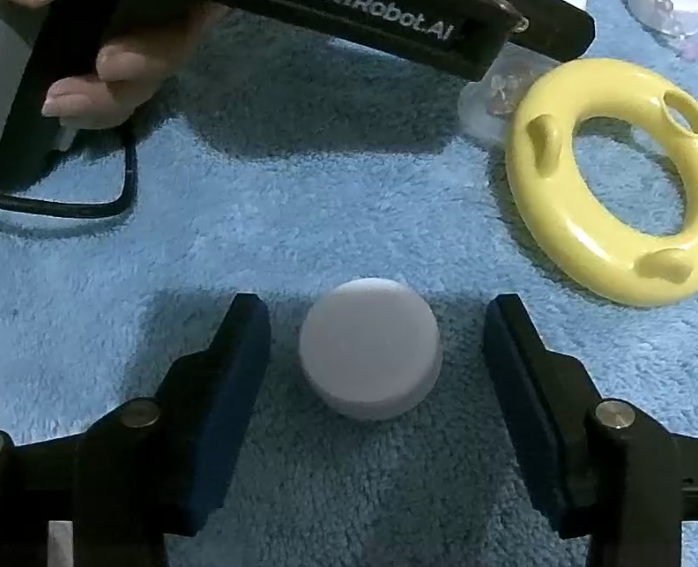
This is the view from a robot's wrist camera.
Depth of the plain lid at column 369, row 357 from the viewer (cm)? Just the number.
11

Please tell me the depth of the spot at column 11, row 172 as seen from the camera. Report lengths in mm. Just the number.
155

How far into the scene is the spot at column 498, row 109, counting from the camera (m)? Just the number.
0.15

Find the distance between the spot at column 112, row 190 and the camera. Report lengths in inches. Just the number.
6

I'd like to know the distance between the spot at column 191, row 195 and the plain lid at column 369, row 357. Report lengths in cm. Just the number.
8

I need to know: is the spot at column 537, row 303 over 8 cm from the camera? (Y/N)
Y.

